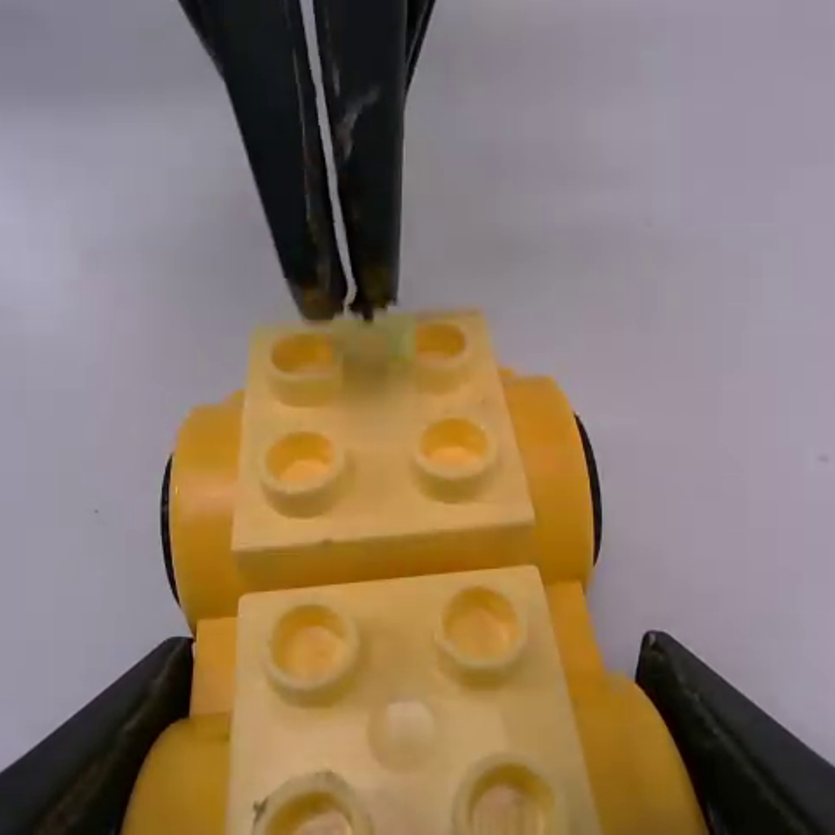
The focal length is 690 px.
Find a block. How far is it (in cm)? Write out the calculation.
Position in the image: (402, 705)
Edge pixels: (233, 701), (567, 701)
Span in pixels = 567 - 233 = 334 px
Actual span: about 3.4 cm
Depth = focal length * actual span / span in pixels = 690 * 3.4 / 334 = 7.0 cm
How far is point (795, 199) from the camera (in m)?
0.176
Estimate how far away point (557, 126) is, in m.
0.204
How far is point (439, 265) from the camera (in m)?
0.167
